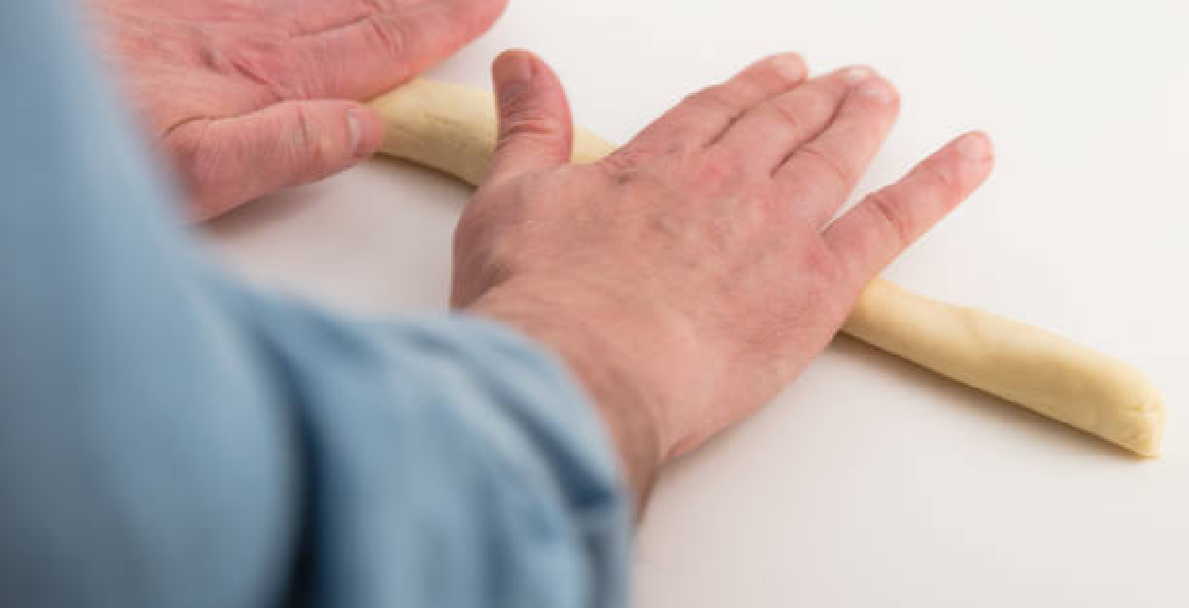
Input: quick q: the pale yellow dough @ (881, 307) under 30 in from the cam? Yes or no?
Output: Yes
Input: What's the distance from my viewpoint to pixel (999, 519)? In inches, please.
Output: 21.1 in
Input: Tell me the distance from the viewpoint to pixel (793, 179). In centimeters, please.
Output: 59.2 cm
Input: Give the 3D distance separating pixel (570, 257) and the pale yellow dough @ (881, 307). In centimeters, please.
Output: 11.0 cm
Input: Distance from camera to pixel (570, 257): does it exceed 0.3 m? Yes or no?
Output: Yes
